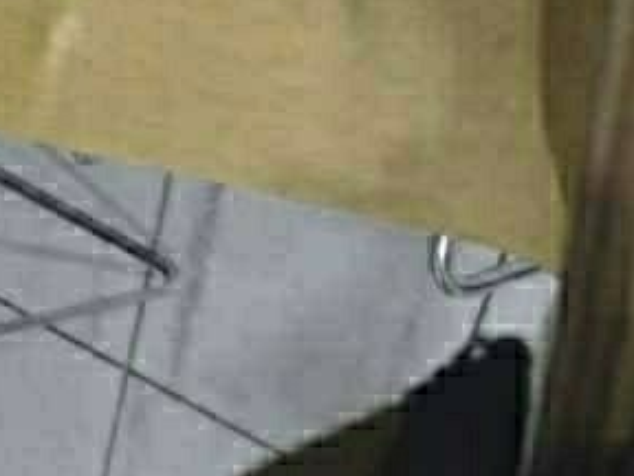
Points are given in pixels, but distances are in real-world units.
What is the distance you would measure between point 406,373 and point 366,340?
0.04m

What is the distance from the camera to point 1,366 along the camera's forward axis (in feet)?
4.09

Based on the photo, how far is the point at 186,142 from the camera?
0.57 metres

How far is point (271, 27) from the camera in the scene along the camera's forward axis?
0.55 meters

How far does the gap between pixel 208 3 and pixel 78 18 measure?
52mm

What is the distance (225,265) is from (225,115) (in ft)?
1.77

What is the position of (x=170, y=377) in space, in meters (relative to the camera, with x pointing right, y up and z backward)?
(-0.117, -0.113, -1.165)

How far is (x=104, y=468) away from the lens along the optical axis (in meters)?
1.24

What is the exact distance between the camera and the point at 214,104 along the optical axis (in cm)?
56.3

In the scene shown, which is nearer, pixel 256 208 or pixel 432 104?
pixel 432 104

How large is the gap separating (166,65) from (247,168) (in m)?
0.05

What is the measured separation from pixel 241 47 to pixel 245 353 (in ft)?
1.94

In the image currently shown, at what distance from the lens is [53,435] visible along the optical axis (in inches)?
49.28

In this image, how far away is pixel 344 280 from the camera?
1049 mm

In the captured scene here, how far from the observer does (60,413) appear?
1237 millimetres

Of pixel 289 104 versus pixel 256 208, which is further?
pixel 256 208

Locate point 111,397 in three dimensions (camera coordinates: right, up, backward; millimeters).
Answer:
(-169, -133, -1202)

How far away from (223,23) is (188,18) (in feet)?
0.04

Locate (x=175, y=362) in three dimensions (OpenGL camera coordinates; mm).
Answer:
(-113, -100, -1156)

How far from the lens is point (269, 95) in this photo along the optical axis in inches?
21.80

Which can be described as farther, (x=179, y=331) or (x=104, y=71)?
(x=179, y=331)
